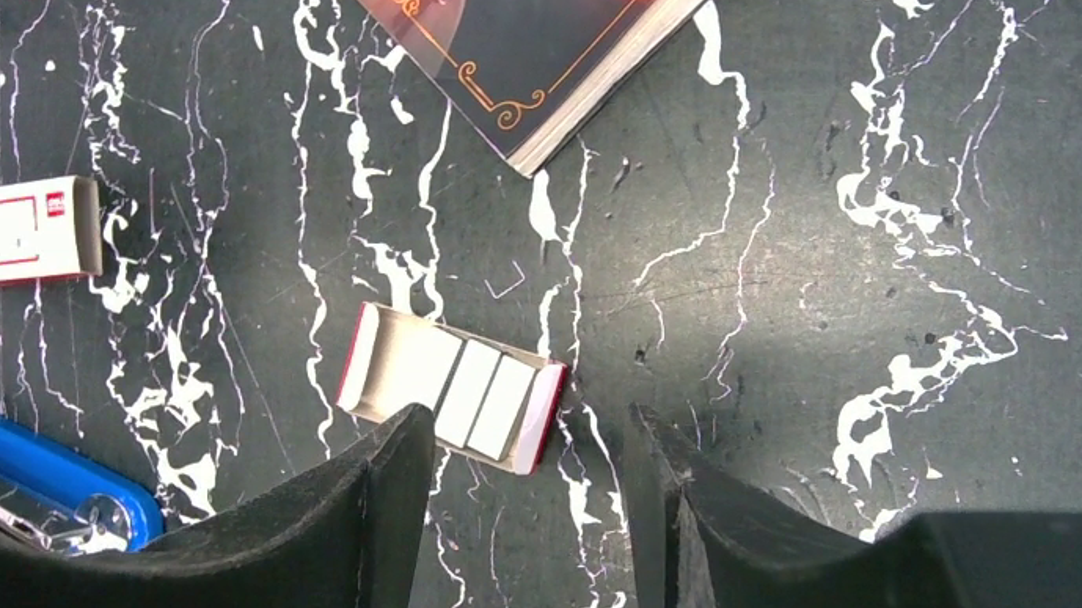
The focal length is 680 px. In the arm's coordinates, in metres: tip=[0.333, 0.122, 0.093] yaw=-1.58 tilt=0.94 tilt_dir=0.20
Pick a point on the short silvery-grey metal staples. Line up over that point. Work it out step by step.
Short silvery-grey metal staples: at (475, 395)
Going straight down, the gripper lands at: (600, 398)
Error right in the image ≈ -0.042 m
Error up in the image ≈ 0.002 m
Image right, in the arm's axes = (cos(yaw), sin(yaw)) = (cos(-1.58), sin(-1.58)) = (-0.009, -1.000)
Image up, in the arm's axes = (-sin(yaw), cos(yaw)) = (1.000, -0.009)
Move = error right × image right + error up × image up = -0.042 × (-0.009, -1.000) + 0.002 × (1.000, -0.009) = (0.002, 0.042) m
Goal = tip + move = (0.333, 0.122) + (0.002, 0.042) = (0.335, 0.164) m
Length of the move = √(0.002² + 0.042²) = 0.042 m
Already lined up (within 0.02 m)? 0.042 ≥ 0.02, so no
